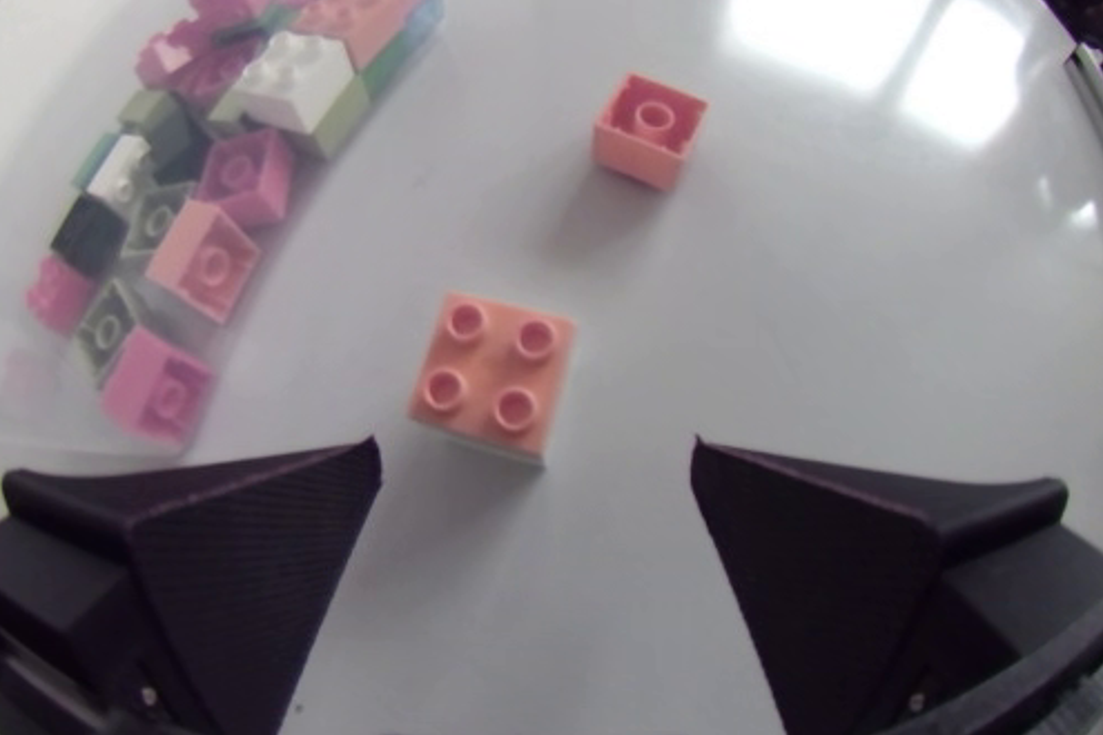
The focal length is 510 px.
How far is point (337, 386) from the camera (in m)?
0.152
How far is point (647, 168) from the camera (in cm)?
16.1
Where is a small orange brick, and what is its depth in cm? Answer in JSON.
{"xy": [647, 130], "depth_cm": 15.6}
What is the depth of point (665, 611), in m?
0.123
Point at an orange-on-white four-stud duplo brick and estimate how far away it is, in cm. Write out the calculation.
Location: (495, 377)
Opposite edges: (473, 442), (511, 305)
Span in the image = sqrt((511 - 473)^2 + (442 - 305)^2) = 142 px
Physical span: about 3.2 cm
Distance from the camera = focal length * physical span / span in the image = 510 * 3.2 / 142 = 11.5 cm
